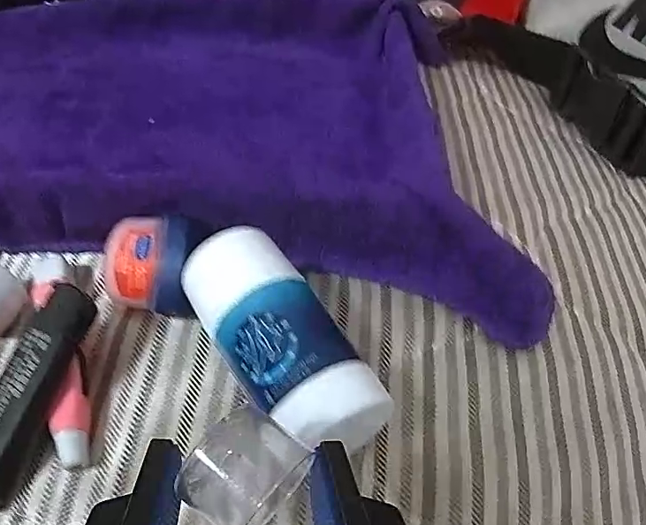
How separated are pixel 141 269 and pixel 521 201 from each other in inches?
6.91

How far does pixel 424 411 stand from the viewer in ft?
0.57

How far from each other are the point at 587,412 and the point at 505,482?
45mm

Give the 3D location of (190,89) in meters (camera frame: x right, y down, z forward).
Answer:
(-0.073, -0.100, 0.293)

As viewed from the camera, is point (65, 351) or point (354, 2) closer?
point (65, 351)

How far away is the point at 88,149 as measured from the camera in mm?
254

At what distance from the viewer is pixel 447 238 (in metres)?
0.19

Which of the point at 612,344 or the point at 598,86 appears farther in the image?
the point at 598,86

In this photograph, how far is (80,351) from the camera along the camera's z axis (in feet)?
0.56

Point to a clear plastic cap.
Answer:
(240,474)

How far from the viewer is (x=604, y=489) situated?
15.5cm

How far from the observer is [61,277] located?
0.19m

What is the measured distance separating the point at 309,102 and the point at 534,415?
195 millimetres

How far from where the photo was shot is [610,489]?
0.15m

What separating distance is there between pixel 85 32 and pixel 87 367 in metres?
0.26

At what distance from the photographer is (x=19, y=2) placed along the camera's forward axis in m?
0.36

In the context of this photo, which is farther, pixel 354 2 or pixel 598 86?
pixel 354 2

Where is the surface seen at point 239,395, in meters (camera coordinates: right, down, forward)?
(-0.027, 0.044, 0.173)
